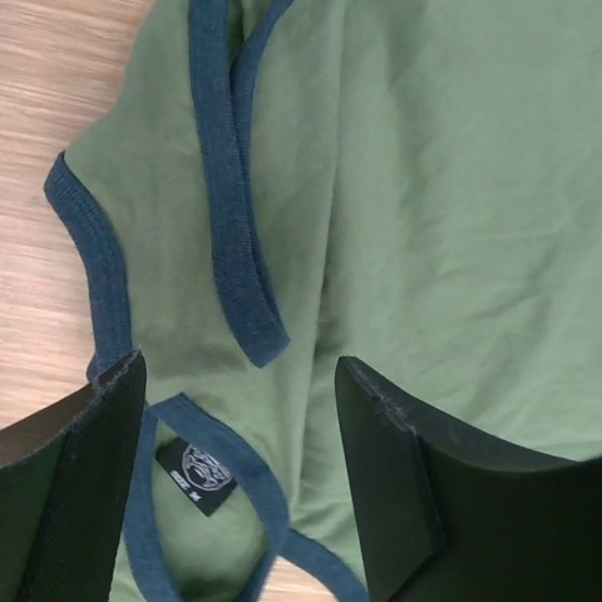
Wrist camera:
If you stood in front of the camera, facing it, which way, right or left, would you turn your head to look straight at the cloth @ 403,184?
left

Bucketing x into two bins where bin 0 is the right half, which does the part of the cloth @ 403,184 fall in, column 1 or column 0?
column 0

